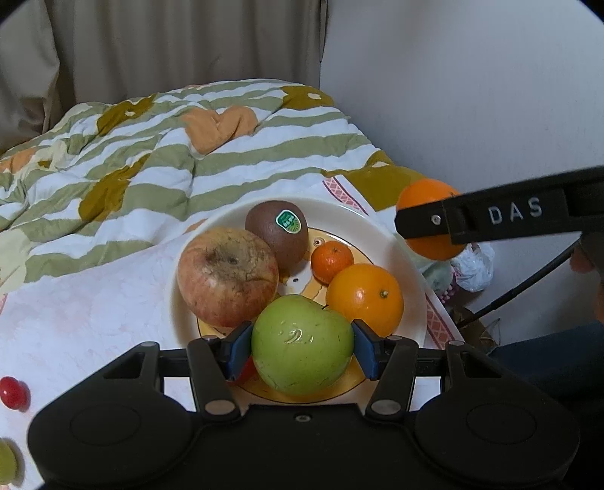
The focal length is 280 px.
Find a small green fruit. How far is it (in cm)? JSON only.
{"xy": [302, 344], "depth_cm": 11.9}
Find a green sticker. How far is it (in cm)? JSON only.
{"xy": [286, 218], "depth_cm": 22.3}
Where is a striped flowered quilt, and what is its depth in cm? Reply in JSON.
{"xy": [122, 177], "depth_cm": 53.5}
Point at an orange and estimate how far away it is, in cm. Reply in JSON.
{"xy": [363, 291], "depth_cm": 18.6}
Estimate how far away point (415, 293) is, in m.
0.216
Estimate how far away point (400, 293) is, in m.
0.196
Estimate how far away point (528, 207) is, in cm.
7.0
